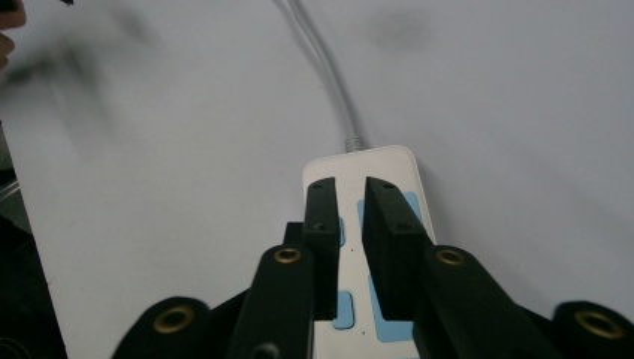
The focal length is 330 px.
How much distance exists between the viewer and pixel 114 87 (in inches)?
12.76

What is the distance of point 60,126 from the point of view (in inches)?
12.44

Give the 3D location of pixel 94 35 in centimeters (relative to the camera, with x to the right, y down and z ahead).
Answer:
(-25.4, -16.5, 37.0)

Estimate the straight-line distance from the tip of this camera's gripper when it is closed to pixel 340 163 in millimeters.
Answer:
92

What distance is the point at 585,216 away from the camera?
0.186 m

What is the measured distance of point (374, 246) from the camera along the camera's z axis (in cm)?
8.5

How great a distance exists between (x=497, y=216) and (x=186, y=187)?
8.69 inches

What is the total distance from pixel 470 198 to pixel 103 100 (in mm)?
340

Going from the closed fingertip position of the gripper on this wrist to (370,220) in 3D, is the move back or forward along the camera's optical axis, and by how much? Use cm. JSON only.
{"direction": "back", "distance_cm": 2.1}

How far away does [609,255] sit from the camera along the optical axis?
0.175 metres

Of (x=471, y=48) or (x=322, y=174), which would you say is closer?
(x=322, y=174)

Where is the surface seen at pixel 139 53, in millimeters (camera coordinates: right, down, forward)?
(-185, -132, 339)

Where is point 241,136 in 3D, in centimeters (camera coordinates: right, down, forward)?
(-6.1, -3.4, 26.4)

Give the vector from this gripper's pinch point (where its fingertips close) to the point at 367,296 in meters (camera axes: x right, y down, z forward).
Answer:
(0.017, 0.054, 0.055)

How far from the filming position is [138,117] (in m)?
0.299

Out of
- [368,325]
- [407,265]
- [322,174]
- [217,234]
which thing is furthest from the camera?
[217,234]

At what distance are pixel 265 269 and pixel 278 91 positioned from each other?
0.229 meters

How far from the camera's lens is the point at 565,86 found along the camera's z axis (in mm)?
221

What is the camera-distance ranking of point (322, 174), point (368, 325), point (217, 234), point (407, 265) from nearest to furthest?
point (407, 265)
point (368, 325)
point (322, 174)
point (217, 234)

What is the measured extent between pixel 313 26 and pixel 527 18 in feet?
0.572

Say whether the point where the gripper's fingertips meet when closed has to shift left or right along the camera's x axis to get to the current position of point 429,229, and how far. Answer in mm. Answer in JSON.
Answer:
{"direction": "right", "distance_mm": 53}

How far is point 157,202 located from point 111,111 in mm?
123

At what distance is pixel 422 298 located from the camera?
7.0 centimetres

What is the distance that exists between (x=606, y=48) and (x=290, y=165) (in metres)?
0.236

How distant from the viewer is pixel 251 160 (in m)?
0.252

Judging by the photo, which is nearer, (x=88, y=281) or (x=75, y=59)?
(x=88, y=281)

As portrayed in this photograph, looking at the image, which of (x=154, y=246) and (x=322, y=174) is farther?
(x=154, y=246)
